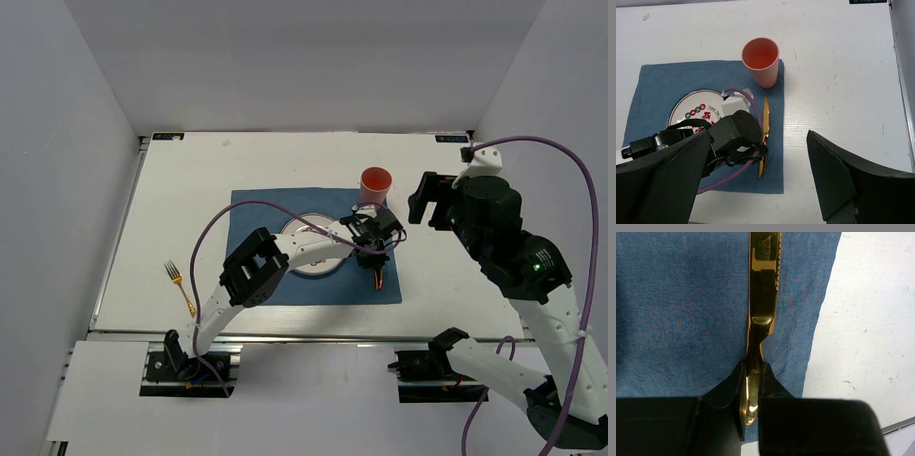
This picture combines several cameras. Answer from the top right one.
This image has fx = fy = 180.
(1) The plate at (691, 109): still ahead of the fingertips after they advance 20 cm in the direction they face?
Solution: yes
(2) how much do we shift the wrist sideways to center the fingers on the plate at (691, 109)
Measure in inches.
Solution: 8.4 in to the left
